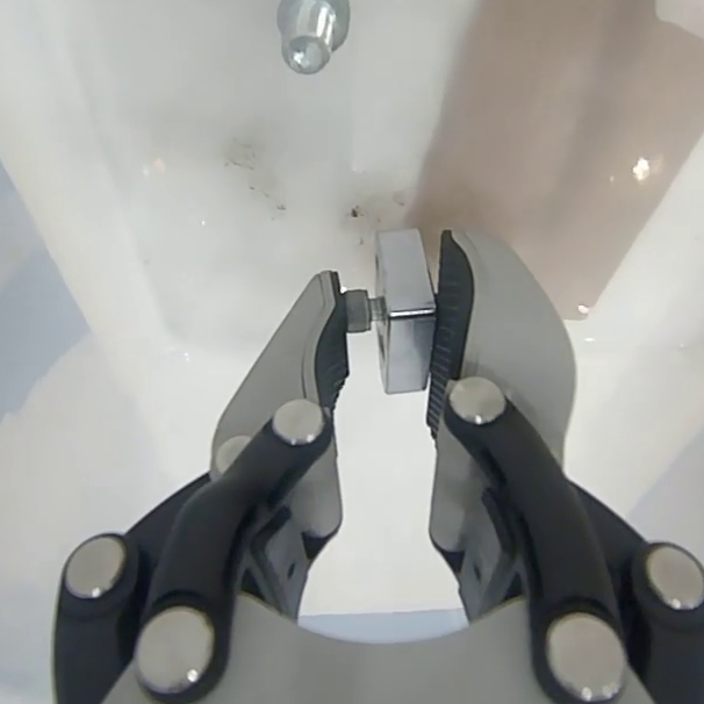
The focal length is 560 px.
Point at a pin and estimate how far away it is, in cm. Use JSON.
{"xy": [310, 19], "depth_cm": 9.8}
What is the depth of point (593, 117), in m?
0.123
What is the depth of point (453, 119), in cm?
11.9
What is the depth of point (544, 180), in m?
0.134
